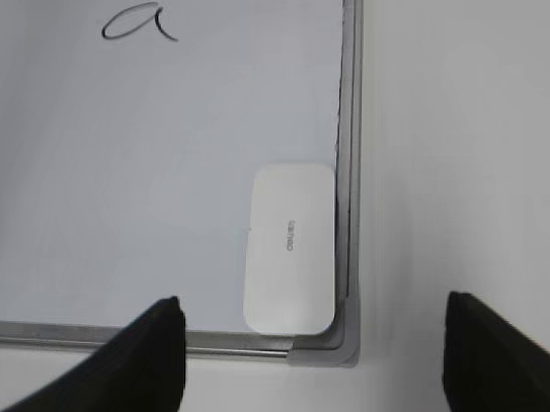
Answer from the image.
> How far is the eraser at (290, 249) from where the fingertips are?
0.216 meters.
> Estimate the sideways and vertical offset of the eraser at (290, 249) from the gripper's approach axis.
0.012 meters left; 0.081 meters down.
